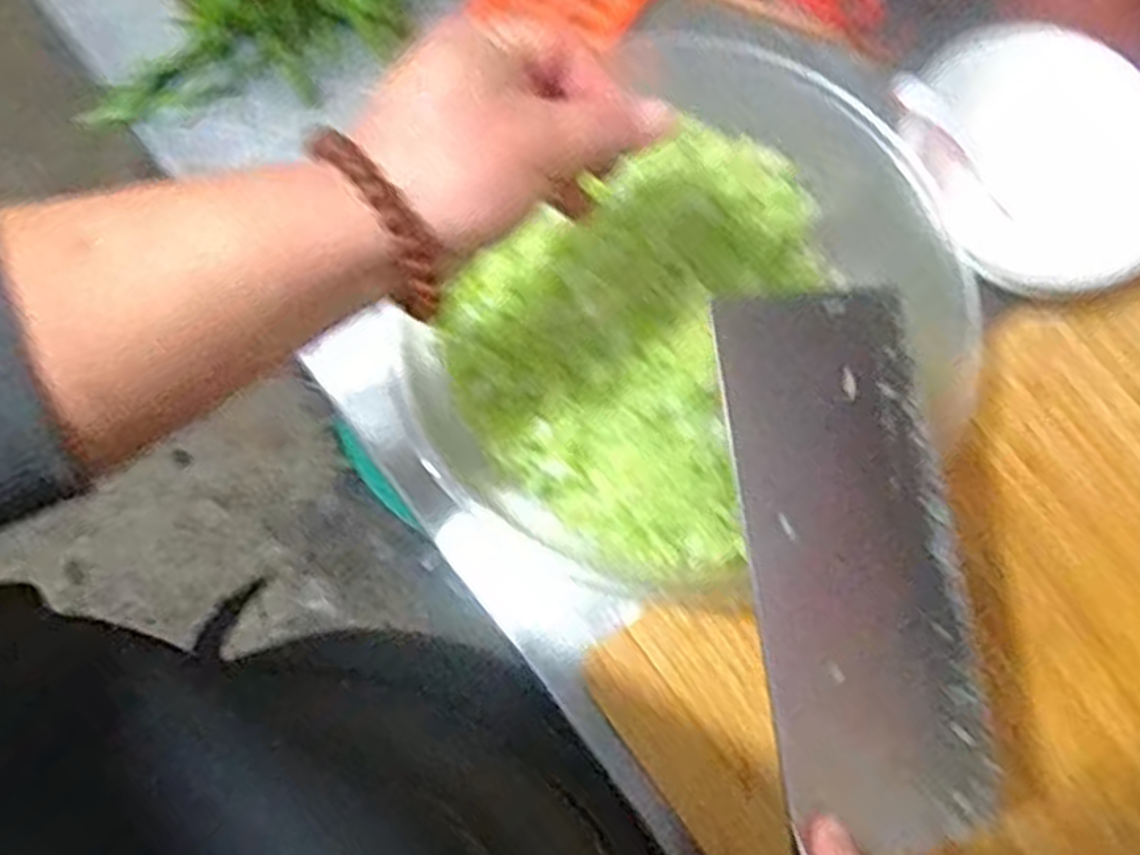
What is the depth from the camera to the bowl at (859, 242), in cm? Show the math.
Edge pixels: (885, 121), (558, 558)
True span parallel to the image plane ≈ 30.2 cm
Apparent span = sqrt((885 - 558)^2 + (558 - 121)^2) = 546 px
Focal length ≈ 990 px
Distance = focal length * true span / apparent span = 990 * 30.2 / 546 = 54.8 cm
